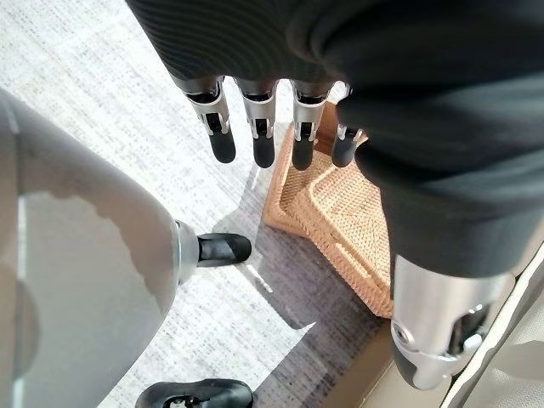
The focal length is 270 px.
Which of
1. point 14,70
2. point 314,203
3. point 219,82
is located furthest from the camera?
point 14,70

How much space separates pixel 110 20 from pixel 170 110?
0.805 feet

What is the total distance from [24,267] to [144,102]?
616 millimetres

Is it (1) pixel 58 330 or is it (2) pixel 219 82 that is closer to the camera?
(1) pixel 58 330

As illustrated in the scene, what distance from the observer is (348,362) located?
57.7 cm

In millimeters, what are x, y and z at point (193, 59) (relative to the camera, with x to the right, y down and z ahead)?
(-26, -49, 81)

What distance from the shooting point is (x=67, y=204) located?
89 mm

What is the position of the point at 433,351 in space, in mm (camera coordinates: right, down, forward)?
(41, 35, 70)

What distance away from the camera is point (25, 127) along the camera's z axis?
0.08 meters

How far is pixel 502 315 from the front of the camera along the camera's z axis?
16.16 inches

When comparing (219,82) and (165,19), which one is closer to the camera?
(165,19)

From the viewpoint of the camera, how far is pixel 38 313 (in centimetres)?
7.5

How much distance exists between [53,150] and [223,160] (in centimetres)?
10.2

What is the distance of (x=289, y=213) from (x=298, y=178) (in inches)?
5.91

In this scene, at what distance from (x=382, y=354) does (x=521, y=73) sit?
1.509 feet

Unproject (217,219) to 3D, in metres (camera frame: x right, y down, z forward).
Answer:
(-0.129, 0.001, 0.567)

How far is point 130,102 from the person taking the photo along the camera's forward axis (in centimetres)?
57.3

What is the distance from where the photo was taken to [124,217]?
118 millimetres

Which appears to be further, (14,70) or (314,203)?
(14,70)

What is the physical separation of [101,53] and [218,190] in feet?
1.28

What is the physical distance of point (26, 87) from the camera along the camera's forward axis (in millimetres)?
524

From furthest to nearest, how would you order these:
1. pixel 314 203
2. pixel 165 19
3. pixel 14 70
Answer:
pixel 14 70 → pixel 314 203 → pixel 165 19

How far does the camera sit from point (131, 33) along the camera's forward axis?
23.59 inches
